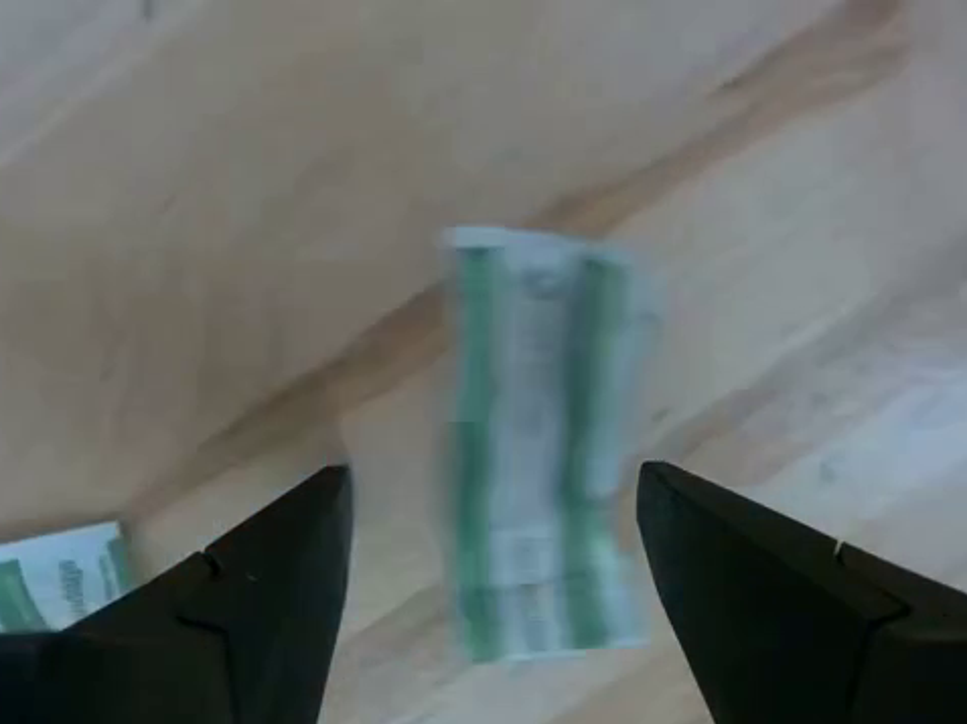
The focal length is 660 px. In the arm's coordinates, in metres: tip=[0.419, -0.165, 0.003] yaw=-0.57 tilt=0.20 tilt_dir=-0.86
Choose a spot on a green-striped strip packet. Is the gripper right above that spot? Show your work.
Green-striped strip packet: at (542, 439)
Where the gripper would land: (485, 477)
Offset right in the image ≈ 0.010 m
Offset up in the image ≈ 0.007 m
Image right, in the arm's axes = (cos(yaw), sin(yaw)) = (cos(-0.57), sin(-0.57)) = (0.842, -0.540)
Image up, in the arm's axes = (-sin(yaw), cos(yaw)) = (0.540, 0.842)
Move = offset right · image right + offset up · image up = 0.010 · (0.842, -0.540) + 0.007 · (0.540, 0.842) = (0.012, 0.000) m
New position = tip + move = (0.419, -0.165) + (0.012, 0.000) = (0.431, -0.165) m
Distance to move = √(0.012² + 0.000²) = 0.012 m
Lined up (within 0.02 m)? 0.012 < 0.02, so yes
